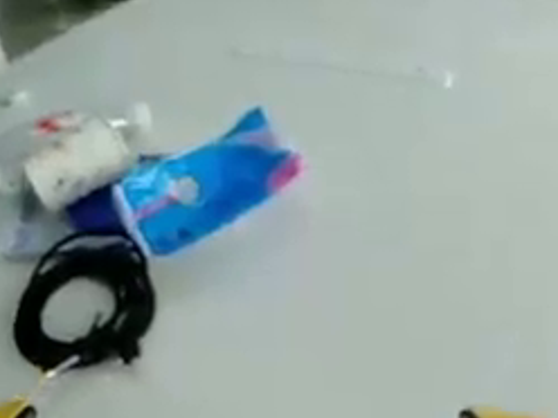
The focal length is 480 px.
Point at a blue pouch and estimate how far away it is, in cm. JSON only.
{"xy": [181, 196], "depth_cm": 34.6}
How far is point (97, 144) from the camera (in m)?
0.38
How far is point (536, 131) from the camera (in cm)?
42.6
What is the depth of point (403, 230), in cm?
34.5
